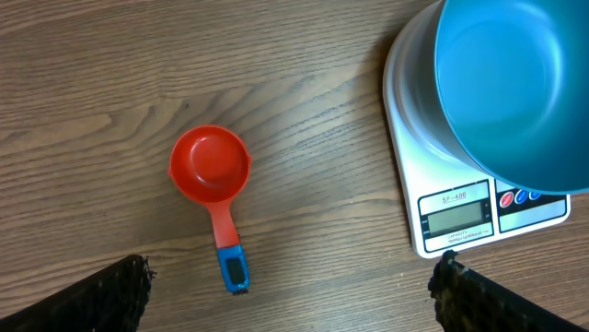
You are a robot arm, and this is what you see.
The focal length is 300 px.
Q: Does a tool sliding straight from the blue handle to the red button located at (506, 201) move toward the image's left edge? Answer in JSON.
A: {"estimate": "no"}
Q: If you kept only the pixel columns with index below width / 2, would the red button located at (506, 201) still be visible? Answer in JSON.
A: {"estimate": "no"}
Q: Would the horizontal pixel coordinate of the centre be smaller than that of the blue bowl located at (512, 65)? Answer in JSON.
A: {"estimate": "yes"}
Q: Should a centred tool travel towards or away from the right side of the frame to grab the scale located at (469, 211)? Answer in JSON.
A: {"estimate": "towards"}
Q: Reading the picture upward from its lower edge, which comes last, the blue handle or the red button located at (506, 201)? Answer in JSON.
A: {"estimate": "the red button"}
